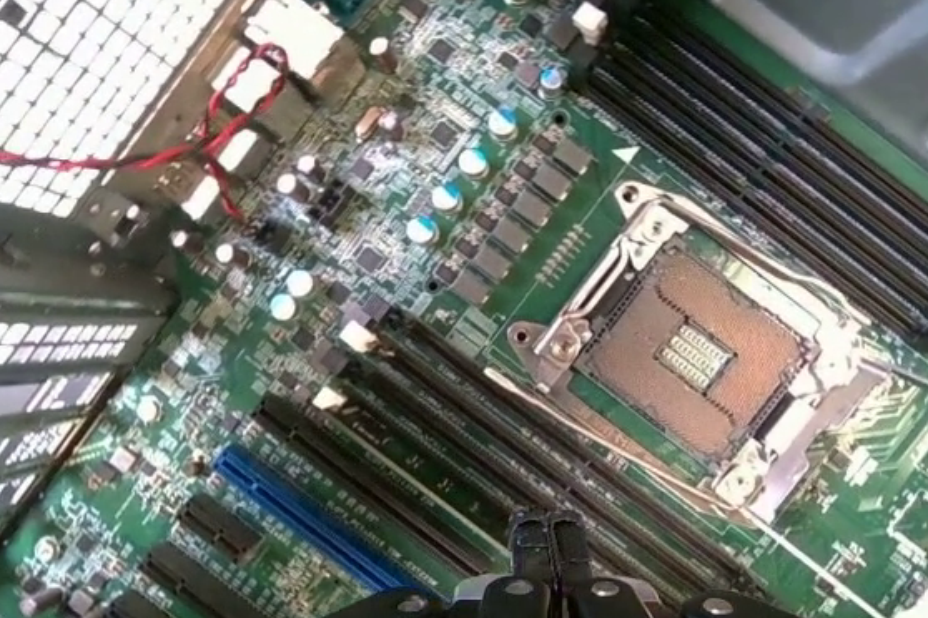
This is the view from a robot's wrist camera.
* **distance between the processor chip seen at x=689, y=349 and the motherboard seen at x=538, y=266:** 55mm.
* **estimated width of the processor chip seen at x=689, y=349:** 58mm.
